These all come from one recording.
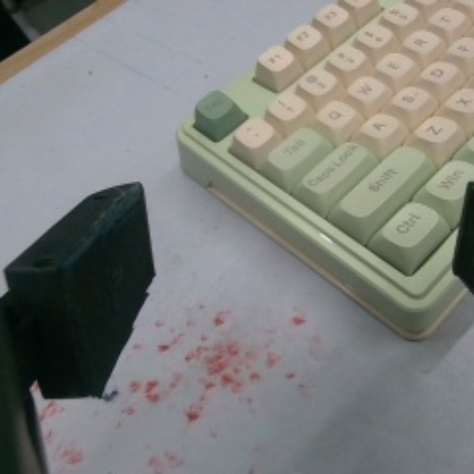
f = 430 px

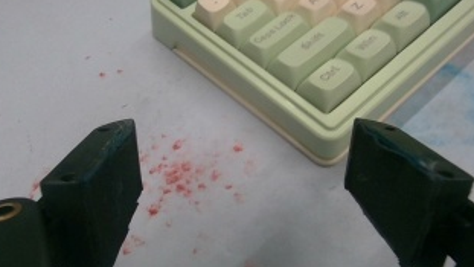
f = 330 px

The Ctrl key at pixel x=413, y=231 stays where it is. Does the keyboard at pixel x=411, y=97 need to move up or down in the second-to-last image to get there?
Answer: Down
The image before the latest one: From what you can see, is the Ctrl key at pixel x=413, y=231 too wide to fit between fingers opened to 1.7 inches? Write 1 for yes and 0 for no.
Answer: 0
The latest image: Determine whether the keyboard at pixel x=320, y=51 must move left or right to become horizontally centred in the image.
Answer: Left
